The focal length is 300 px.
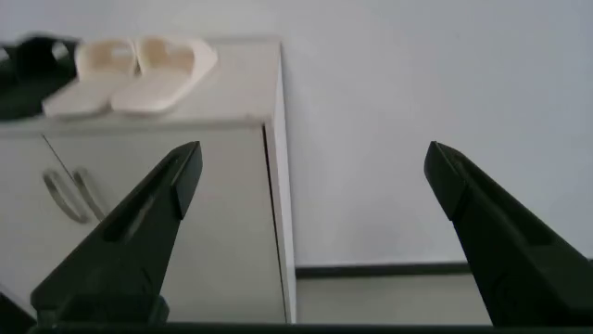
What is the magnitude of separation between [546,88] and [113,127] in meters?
0.779

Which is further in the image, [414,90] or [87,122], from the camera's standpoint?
[414,90]

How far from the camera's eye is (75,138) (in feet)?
1.235

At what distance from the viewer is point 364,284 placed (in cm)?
88.7

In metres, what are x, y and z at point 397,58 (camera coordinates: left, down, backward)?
(-0.194, -0.204, -0.576)

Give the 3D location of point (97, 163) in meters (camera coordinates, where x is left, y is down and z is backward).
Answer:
(0.262, -0.003, -0.399)

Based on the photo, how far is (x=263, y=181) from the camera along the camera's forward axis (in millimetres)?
406

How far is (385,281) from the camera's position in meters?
0.889

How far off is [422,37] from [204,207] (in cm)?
48.2

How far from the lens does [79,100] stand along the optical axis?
0.383 metres

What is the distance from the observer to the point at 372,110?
2.108ft

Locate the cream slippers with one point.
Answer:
[139,69]

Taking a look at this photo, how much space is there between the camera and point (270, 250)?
0.494 m

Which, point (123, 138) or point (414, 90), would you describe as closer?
point (123, 138)

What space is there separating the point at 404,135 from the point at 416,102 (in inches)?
3.19

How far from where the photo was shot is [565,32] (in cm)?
54.6

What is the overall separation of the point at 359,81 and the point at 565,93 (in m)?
0.429
